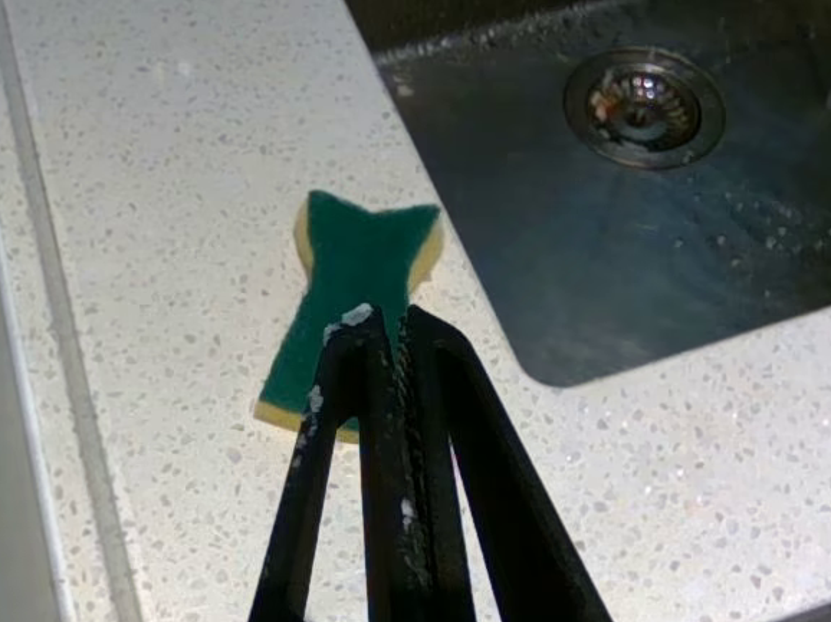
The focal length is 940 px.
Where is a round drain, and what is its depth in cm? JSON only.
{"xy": [647, 117], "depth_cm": 69.9}
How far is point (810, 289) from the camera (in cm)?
62.4
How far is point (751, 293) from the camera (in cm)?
62.4
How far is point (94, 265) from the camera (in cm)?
37.2
